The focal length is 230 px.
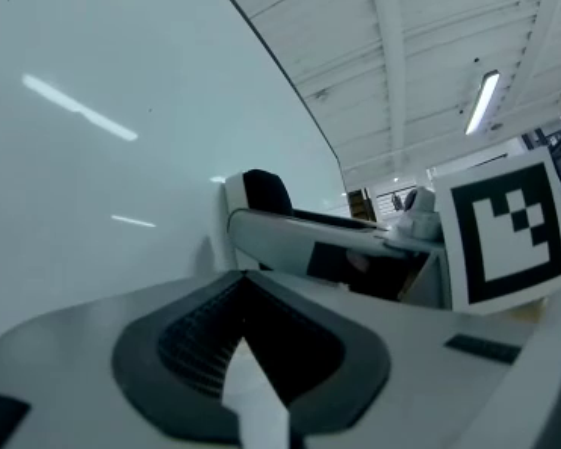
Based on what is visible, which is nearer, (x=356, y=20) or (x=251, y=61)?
(x=251, y=61)

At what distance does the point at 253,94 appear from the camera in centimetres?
29.5

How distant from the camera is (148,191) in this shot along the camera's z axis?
0.394 ft

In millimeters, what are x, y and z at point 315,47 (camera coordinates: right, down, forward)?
(328, -1377, 1469)

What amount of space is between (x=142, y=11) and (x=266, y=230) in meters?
0.21

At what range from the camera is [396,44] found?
1.46m

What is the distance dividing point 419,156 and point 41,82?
14.262 ft

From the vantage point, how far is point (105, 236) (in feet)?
0.31

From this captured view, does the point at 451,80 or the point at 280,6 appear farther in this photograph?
the point at 451,80

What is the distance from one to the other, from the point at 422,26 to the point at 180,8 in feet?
7.12

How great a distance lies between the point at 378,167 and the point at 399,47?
2.33 m

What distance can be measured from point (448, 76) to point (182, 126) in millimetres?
2896

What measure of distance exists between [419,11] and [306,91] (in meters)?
1.21

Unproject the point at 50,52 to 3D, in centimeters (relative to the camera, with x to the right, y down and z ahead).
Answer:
(-11.8, -8.2, 5.8)

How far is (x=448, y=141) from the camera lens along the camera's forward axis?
3126 mm

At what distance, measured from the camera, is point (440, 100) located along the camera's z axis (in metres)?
2.22

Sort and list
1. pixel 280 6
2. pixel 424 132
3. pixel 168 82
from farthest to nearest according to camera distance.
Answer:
pixel 424 132 → pixel 280 6 → pixel 168 82

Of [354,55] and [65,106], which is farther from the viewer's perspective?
[354,55]

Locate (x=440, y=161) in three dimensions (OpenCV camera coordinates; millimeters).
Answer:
(2967, -1001, 3734)

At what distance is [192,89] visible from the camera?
0.549 feet

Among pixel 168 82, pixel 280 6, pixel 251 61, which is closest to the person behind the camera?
pixel 168 82

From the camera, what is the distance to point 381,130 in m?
2.71

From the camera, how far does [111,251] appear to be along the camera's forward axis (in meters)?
0.10
